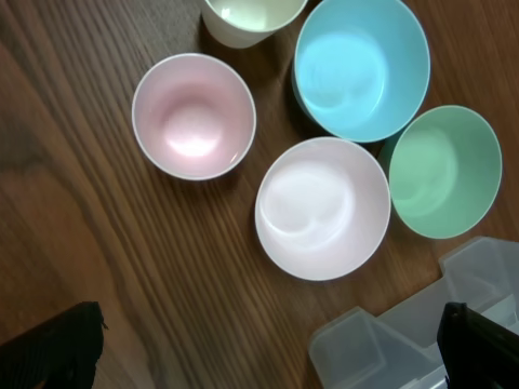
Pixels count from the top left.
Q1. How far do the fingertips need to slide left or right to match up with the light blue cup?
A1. 83 mm right

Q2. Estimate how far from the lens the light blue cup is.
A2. approx. 323 mm

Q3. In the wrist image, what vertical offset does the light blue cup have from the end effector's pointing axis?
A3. 40 mm up

